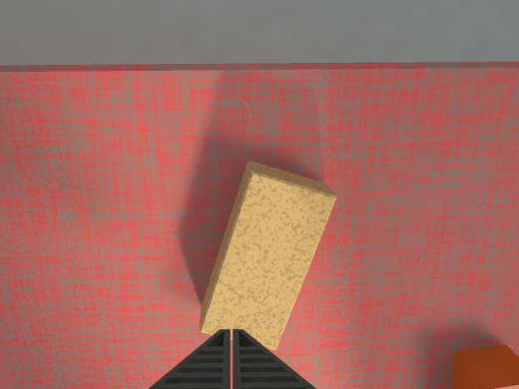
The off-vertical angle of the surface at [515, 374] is 0°.
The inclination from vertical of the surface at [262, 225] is 90°.
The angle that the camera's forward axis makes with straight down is 17°.
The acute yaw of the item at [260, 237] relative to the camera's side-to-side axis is 72°.
